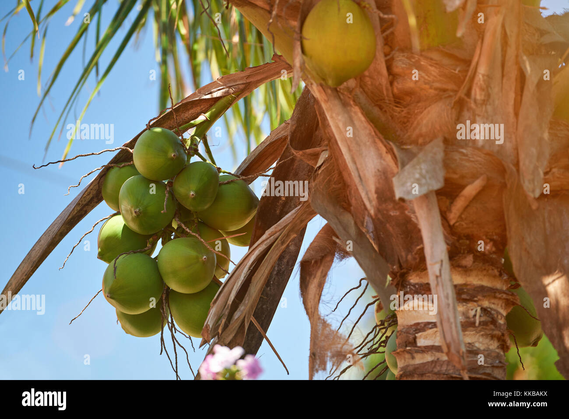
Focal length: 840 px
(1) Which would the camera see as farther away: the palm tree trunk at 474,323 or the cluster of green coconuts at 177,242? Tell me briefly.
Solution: The cluster of green coconuts is deeper.
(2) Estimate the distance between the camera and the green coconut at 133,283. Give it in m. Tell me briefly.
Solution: That's 2.5 m.
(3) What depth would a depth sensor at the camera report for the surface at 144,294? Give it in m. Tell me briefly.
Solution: 2.5 m or so.
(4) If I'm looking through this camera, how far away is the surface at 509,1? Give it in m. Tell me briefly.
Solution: Close to 2.2 m.
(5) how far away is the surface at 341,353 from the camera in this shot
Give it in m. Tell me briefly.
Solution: Estimated at 2.6 m.
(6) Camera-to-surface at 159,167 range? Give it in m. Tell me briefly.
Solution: Looks like 2.6 m.
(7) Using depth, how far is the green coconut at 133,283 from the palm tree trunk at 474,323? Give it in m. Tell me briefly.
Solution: ~1.0 m
